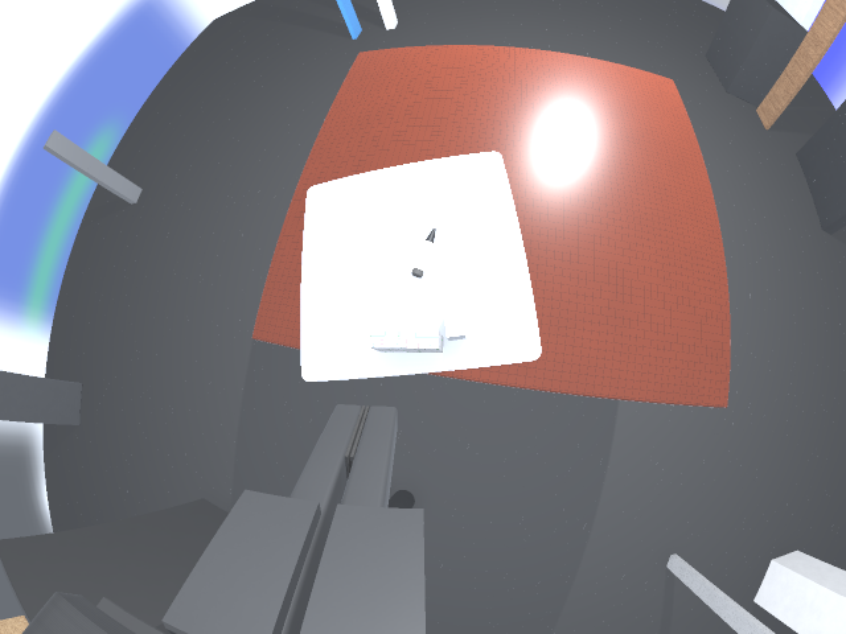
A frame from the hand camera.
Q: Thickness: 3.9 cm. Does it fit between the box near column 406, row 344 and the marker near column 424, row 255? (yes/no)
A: Yes
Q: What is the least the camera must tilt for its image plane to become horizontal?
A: 16°
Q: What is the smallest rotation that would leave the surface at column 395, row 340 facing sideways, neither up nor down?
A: 89°
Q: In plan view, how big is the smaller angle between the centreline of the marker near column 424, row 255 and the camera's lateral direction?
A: 70°
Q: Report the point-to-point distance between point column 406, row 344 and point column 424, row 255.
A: 13.9 cm
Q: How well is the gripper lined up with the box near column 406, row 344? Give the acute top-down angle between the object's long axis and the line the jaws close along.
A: 1°
